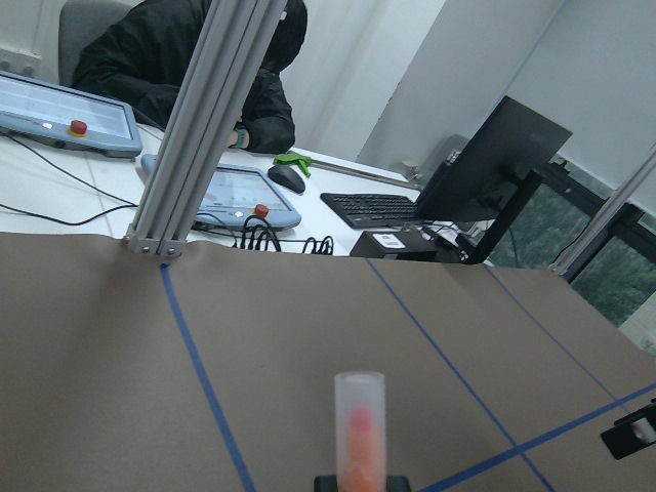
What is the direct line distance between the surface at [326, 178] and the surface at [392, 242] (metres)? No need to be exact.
0.42 metres
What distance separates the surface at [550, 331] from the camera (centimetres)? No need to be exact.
102 centimetres
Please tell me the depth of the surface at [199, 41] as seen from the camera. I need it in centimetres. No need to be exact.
48 centimetres
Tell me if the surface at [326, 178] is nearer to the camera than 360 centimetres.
Yep
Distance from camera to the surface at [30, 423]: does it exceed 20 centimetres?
Yep
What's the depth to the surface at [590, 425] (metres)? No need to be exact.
0.78 metres
